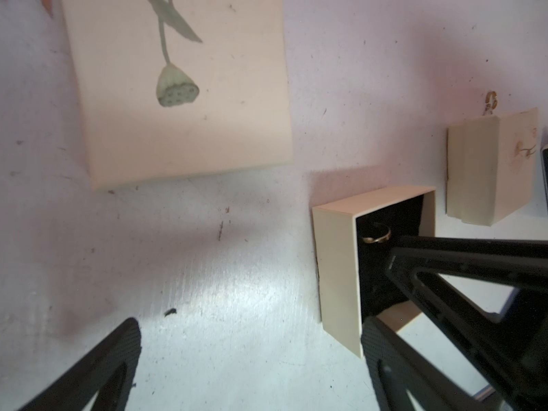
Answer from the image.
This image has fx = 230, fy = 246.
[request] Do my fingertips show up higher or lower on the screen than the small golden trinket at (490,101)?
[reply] lower
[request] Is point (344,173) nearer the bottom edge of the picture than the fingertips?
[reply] no
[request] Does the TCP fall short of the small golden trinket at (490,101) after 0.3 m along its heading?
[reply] no
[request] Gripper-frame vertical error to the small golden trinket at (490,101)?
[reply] 0.067 m up
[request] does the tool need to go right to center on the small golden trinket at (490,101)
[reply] yes
